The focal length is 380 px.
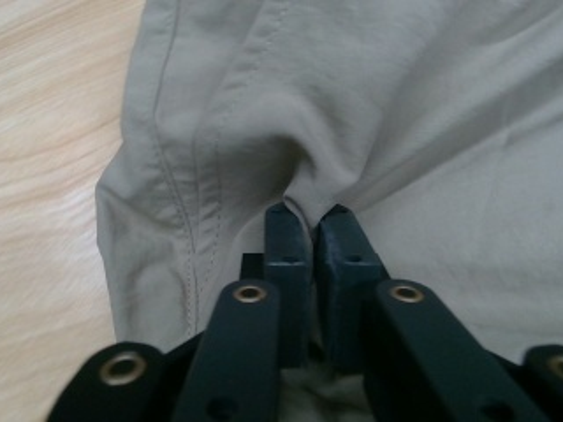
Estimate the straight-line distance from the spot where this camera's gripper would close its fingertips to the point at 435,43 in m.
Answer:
0.07

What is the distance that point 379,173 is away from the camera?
4.39 inches

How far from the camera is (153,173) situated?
105 mm

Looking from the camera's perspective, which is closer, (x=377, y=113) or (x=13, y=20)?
(x=377, y=113)

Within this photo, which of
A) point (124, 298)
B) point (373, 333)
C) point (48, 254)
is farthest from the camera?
point (48, 254)

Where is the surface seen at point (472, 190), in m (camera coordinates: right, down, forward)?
(0.054, -0.006, 0.110)

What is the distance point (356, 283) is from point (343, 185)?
0.03 m

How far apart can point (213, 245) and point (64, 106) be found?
8.7cm

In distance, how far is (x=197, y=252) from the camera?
0.10 meters

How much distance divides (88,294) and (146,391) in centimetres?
7.7

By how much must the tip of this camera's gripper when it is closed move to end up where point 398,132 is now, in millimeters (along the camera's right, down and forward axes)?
(29, -31, 0)

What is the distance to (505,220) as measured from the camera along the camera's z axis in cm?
10.5

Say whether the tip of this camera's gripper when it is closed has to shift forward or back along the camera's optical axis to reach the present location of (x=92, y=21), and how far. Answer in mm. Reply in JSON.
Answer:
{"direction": "forward", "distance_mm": 38}

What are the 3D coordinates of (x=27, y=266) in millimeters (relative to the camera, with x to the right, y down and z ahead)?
(-84, 18, 123)

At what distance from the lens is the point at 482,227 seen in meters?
0.10

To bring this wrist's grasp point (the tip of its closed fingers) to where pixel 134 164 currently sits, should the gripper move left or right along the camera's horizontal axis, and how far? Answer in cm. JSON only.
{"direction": "left", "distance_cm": 4.7}

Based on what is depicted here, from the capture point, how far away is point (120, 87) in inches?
5.44

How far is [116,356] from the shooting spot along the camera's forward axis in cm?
6.0

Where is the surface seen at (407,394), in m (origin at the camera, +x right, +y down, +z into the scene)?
(0.020, 0.029, 0.061)

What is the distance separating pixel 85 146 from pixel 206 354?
0.11 meters

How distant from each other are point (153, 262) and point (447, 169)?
88 mm

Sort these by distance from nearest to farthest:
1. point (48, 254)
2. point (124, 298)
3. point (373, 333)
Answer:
1. point (373, 333)
2. point (124, 298)
3. point (48, 254)

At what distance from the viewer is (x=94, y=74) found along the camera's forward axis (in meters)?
0.14

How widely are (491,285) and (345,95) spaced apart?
0.208ft

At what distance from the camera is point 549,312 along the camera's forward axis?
9.8 cm

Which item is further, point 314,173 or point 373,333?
point 314,173
